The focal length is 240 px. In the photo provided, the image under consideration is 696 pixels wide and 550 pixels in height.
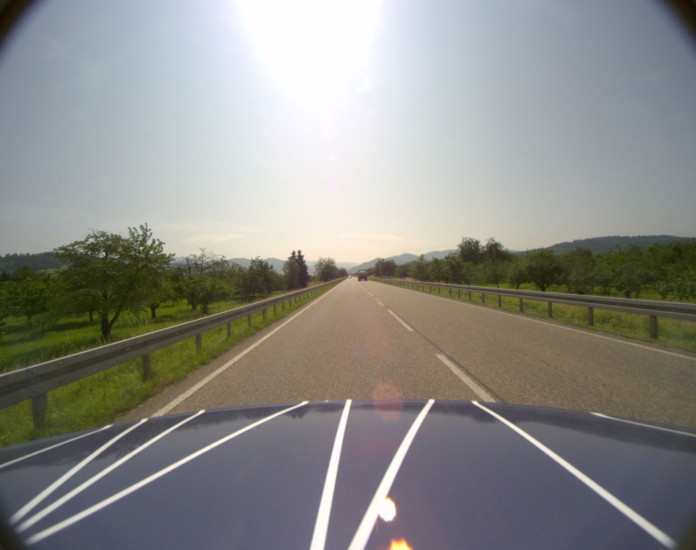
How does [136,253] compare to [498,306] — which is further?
[136,253]

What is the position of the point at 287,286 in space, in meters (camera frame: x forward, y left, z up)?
(69.58, 17.62, -2.40)

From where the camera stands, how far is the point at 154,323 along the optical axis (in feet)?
95.8

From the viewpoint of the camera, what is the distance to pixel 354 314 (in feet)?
34.6

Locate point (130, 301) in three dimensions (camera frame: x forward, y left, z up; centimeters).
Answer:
(2063, 1849, -203)

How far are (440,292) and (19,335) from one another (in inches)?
1727

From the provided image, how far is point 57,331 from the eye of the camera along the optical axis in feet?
90.0

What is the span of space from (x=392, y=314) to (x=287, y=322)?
4.21m

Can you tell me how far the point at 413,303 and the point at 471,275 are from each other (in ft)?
124

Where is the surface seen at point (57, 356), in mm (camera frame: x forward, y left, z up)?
(17746, 21222, -5681)

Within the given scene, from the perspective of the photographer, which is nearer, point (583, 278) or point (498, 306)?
point (498, 306)

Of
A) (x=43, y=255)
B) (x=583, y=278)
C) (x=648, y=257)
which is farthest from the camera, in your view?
(x=648, y=257)

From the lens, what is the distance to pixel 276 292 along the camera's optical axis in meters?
69.6

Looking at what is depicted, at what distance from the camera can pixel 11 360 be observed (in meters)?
17.9

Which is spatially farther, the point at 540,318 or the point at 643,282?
the point at 643,282

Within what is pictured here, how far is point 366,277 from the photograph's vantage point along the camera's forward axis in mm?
70261

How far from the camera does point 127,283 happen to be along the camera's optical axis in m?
22.9

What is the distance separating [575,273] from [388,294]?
72.1 ft

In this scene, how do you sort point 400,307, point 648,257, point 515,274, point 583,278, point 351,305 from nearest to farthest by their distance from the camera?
point 400,307 → point 351,305 → point 583,278 → point 515,274 → point 648,257

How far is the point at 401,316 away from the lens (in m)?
9.54

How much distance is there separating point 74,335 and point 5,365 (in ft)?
34.8

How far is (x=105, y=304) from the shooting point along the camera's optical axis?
72.9ft

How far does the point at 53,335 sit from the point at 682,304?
59.4 meters
